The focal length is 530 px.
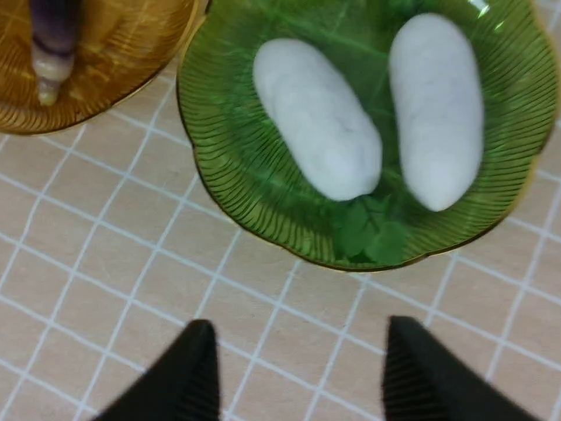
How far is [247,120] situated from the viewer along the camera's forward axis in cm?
38.5

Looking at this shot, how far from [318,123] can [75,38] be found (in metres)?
0.205

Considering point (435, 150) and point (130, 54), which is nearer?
point (435, 150)

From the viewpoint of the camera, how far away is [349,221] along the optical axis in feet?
1.133

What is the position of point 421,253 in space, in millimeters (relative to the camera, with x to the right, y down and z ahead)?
(90, 28, 339)

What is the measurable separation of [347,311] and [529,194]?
15.2 cm

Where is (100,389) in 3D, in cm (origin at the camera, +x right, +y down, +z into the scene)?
(-12.2, 12.1, 36.0)

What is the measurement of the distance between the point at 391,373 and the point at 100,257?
1.059 feet

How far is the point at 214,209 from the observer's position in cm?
37.9

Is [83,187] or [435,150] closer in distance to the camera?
[435,150]

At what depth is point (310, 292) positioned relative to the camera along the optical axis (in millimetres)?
365

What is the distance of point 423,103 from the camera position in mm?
336

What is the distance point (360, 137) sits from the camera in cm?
33.5

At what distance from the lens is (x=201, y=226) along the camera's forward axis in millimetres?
377

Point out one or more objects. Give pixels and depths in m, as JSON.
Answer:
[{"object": "green plate", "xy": [223, 146], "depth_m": 0.373}]

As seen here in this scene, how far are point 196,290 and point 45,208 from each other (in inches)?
4.96

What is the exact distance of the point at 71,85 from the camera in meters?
0.400

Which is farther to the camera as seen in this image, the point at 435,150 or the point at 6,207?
the point at 6,207
